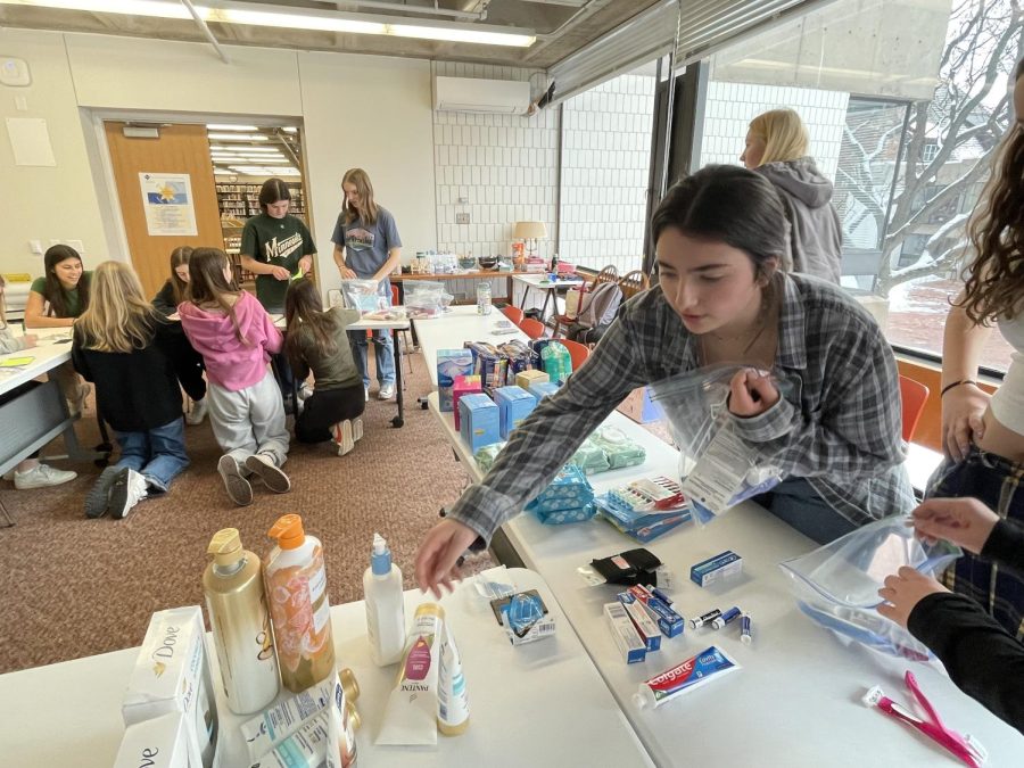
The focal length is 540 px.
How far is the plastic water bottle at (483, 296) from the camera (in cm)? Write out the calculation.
Opposite edges: (483, 281), (484, 315)
Actual span ≈ 23.4 cm
Apparent span = √((484 − 483)² + (315 − 281)²) = 34 px
Distance from the camera = focal length × actual span / apparent span = 540 × 23.4 / 34 = 371.6 cm
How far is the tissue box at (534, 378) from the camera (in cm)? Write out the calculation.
Opposite edges: (515, 384), (547, 374)
Actual span ≈ 11.1 cm
Apparent span = √((547 − 515)² + (384 − 374)²) = 34 px
Distance from the camera = focal length × actual span / apparent span = 540 × 11.1 / 34 = 176.3 cm
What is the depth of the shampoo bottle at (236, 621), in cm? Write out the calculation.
Opposite edges: (224, 528), (254, 714)
Actual span ≈ 24.4 cm
Apparent span = √((254 − 224)² + (714 − 528)²) = 188 px
Distance from the camera = focal length × actual span / apparent span = 540 × 24.4 / 188 = 70.1 cm
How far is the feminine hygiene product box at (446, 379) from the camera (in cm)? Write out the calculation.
Opposite edges: (446, 349), (449, 411)
Actual span ≈ 22.4 cm
Apparent span = √((449 − 446)² + (411 − 349)²) = 62 px
Distance from the camera = focal length × actual span / apparent span = 540 × 22.4 / 62 = 195.1 cm
